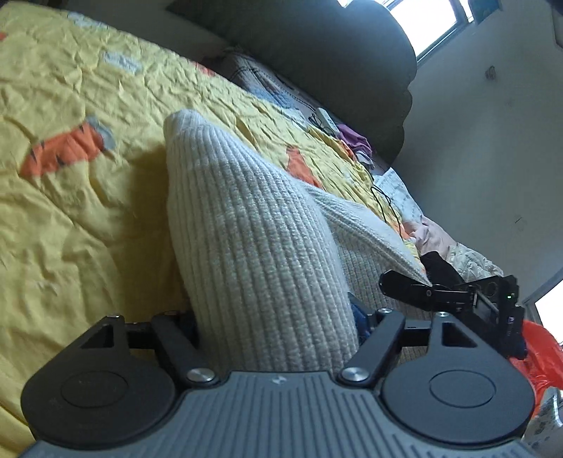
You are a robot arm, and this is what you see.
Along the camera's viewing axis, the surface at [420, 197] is 2.0 metres out.
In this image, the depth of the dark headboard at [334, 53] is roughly 1.2 metres.
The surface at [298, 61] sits 1.2 metres from the camera.
